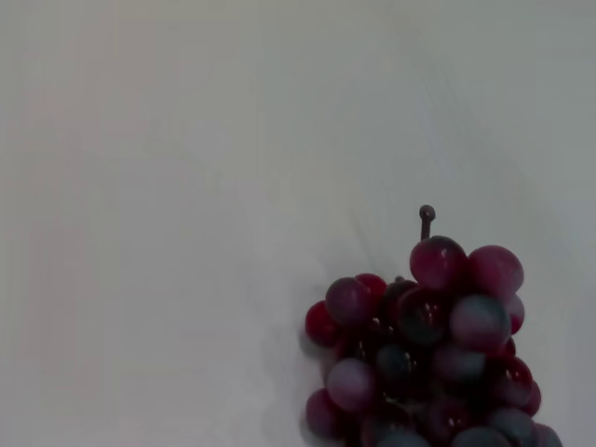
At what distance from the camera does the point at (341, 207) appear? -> 10.4 inches.
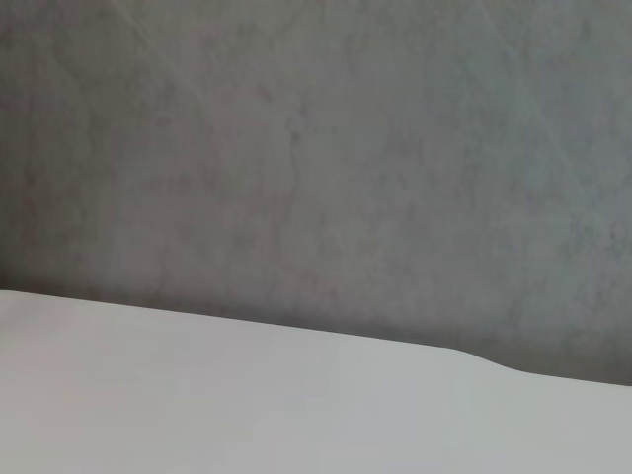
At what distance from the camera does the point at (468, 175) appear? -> 18.1 inches.
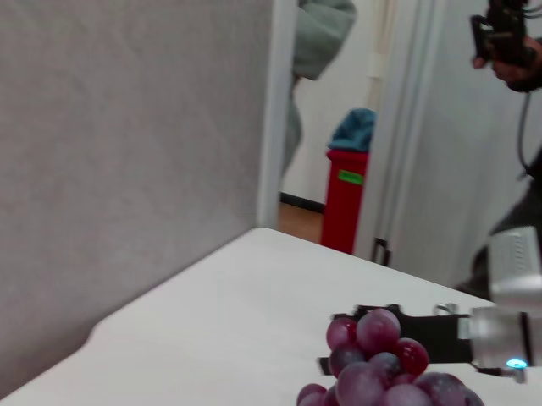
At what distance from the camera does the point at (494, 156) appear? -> 49.8 inches.
